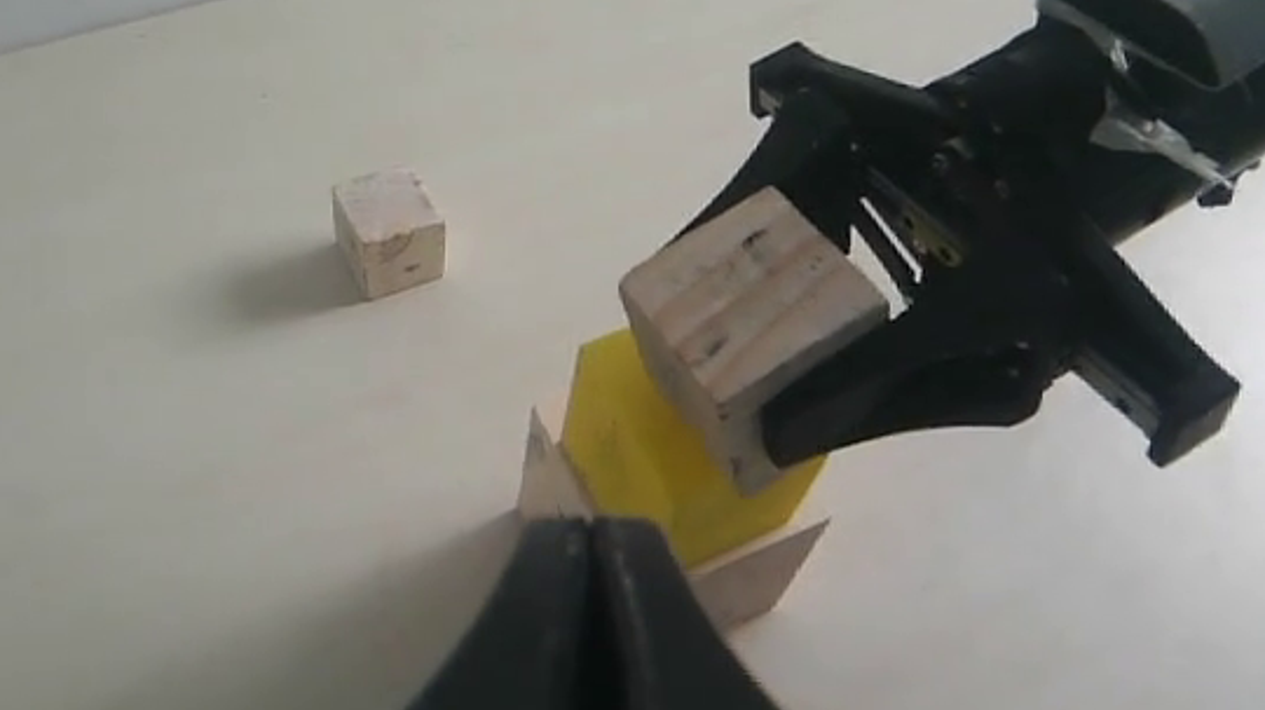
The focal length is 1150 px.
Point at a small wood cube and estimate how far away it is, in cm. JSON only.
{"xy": [392, 230], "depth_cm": 50.2}
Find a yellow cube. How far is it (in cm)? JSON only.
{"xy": [643, 460], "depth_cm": 33.8}
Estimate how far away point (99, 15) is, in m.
0.61
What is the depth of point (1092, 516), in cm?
50.4
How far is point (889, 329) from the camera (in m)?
0.28
